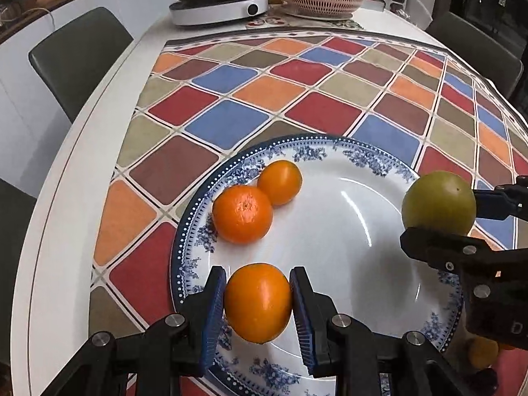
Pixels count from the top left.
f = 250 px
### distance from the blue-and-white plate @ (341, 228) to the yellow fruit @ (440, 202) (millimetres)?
81 mm.

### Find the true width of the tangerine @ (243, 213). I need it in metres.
0.039 m.

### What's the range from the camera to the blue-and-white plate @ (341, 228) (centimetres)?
17.8 cm.

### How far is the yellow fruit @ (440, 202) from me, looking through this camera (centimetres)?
10.6 cm.

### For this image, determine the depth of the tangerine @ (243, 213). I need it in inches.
6.0 in.

